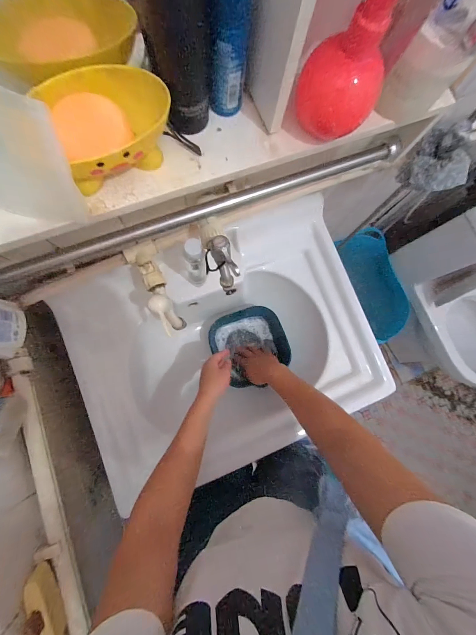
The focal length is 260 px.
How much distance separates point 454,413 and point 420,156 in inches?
60.59

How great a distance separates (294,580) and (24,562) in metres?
0.352

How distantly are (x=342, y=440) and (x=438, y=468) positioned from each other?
154.6cm

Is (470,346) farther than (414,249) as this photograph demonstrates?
Yes

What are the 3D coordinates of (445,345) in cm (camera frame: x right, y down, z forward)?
(83.1, 11.1, 104.2)

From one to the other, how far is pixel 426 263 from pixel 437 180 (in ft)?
2.243

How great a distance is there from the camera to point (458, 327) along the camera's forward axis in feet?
4.097

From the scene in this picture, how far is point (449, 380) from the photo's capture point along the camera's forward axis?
4.665 ft

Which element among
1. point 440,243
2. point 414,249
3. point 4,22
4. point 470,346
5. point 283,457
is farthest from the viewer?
point 470,346

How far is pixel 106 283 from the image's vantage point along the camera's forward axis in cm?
51.4

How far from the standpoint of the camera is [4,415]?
37.5 centimetres

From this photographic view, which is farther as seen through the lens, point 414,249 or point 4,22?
point 414,249

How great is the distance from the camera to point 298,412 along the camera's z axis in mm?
447

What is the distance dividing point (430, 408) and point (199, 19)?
5.875 ft

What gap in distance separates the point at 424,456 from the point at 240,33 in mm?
1875

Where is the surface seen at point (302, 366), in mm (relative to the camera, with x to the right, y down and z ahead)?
(161, 123, 654)

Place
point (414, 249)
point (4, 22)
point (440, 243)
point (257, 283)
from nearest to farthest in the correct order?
point (4, 22) → point (257, 283) → point (440, 243) → point (414, 249)

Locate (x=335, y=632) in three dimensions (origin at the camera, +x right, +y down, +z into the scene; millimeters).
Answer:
(74, 239, 198)

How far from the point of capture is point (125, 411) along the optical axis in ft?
1.718

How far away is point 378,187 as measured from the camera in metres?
0.692

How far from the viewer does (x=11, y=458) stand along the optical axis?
1.204 feet

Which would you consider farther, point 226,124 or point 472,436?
point 472,436

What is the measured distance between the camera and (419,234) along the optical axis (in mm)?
1006
